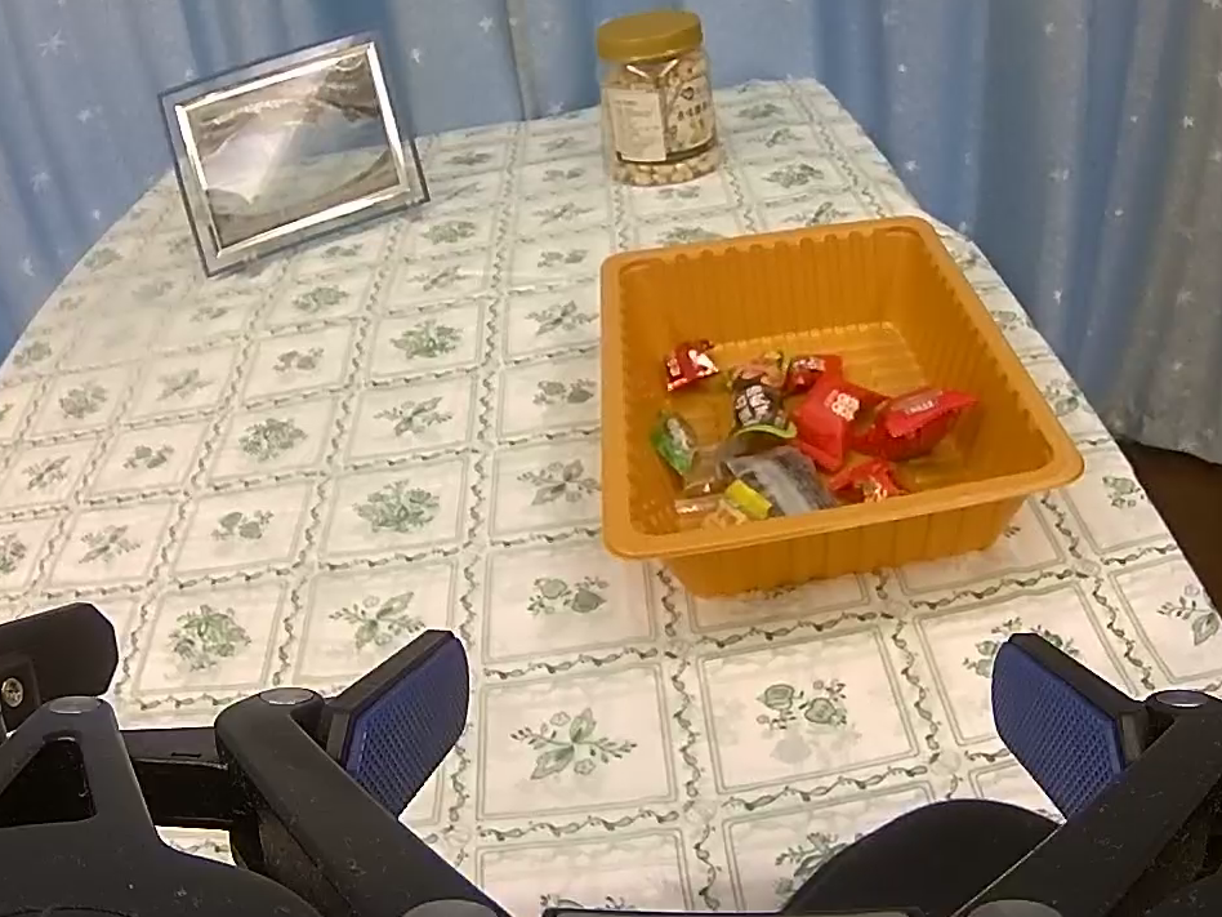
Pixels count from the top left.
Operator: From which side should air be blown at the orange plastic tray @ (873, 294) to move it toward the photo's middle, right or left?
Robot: right
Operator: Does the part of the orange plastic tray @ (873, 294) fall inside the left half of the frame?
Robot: no
